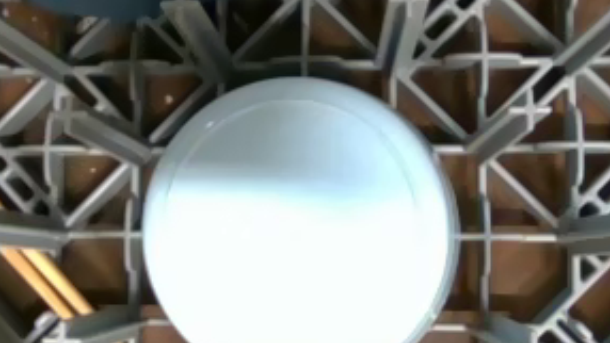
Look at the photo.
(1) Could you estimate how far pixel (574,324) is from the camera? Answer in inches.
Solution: I'd estimate 11.4 inches.
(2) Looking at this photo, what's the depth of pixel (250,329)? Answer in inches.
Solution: It's roughly 8.6 inches from the lens.
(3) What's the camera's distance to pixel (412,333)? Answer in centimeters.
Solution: Its depth is about 22.2 centimeters.
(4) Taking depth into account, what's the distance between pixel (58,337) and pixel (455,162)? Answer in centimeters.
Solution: Roughly 17.5 centimeters in a straight line.
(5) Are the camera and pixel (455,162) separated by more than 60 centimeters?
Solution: No
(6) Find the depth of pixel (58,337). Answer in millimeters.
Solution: That's 227 millimeters.
